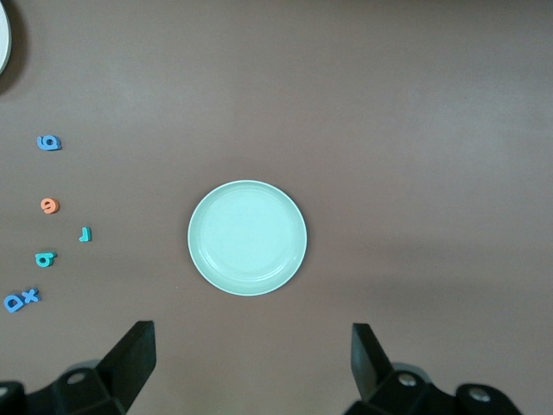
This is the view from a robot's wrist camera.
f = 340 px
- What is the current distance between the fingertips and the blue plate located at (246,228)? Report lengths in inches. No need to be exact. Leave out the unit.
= 16
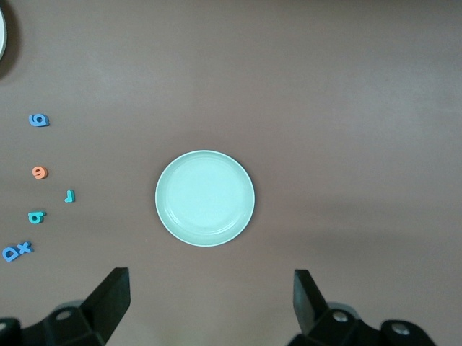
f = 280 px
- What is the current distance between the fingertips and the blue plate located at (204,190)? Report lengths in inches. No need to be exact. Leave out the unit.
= 16
